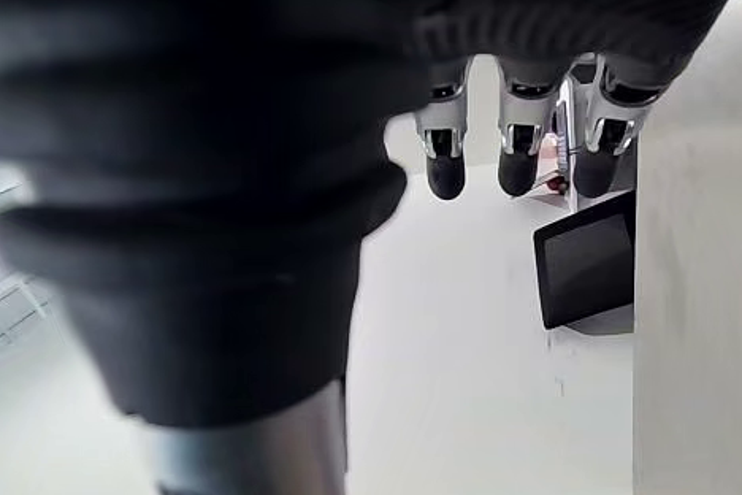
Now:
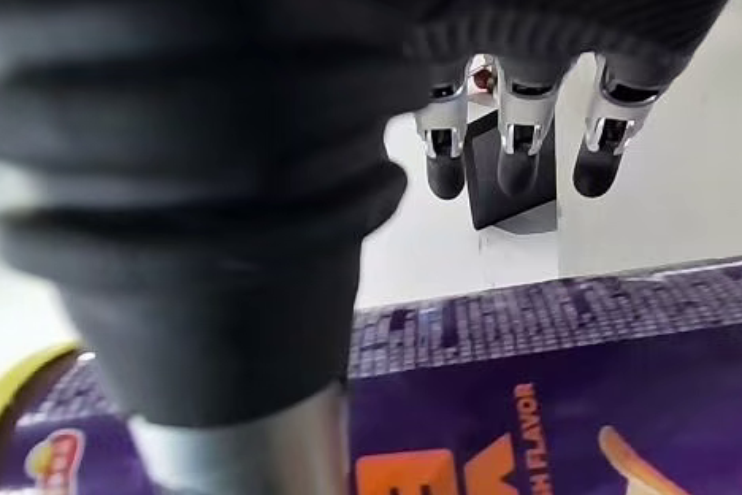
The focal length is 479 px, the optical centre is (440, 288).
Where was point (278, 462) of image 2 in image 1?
on the gripper
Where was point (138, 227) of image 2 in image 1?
on the gripper
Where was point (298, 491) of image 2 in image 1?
on the gripper
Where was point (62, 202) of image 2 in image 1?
on the gripper
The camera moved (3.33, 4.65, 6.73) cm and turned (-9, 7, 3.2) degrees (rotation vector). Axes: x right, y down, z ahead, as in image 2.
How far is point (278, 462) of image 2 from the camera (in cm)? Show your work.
Match in image 1: it moves with the camera, so can't triangulate
Depth by eye ≈ 6.4 cm
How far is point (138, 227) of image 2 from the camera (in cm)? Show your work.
Match in image 1: it moves with the camera, so can't triangulate
Depth by eye ≈ 4.8 cm
